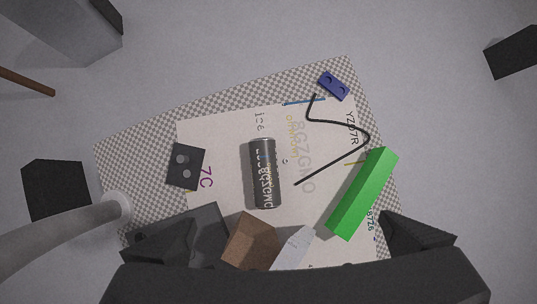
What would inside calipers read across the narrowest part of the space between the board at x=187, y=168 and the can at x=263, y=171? 92mm.
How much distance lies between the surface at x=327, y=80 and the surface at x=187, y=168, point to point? 359mm.
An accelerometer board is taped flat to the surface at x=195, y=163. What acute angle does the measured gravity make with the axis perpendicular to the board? 0 degrees.
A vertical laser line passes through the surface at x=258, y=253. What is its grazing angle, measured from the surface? 90 degrees.
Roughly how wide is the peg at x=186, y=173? 17mm.
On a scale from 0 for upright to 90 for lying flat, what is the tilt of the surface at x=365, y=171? 0 degrees.
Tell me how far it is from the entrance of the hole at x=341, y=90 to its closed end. 5mm.
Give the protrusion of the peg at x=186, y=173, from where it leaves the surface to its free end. 7mm.
